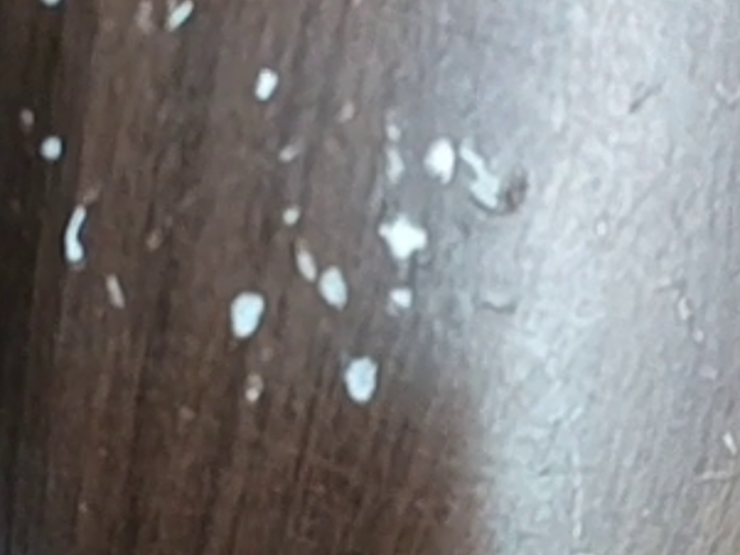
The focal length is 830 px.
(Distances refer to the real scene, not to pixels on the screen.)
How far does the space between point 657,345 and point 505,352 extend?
0.017 m

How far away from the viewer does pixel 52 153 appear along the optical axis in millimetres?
74

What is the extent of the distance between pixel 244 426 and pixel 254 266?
1.7 centimetres

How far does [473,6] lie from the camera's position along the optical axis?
7.6 cm

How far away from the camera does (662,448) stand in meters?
0.089

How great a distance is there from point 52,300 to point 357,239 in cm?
3.1

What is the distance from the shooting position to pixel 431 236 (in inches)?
3.16

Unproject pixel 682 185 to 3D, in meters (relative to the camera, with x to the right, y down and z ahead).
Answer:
(0.033, -0.010, 0.082)

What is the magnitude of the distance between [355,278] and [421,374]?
1.2 cm

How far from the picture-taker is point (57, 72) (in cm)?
7.3

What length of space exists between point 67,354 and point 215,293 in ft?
0.054

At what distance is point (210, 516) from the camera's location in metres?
0.085

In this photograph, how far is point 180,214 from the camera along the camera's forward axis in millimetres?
77

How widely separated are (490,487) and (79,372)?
0.045 metres

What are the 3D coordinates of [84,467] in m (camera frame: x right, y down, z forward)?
(-0.030, 0.020, 0.082)

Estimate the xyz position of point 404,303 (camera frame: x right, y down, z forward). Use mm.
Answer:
(3, 3, 82)

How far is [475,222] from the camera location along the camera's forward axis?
0.264 feet

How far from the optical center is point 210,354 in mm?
81
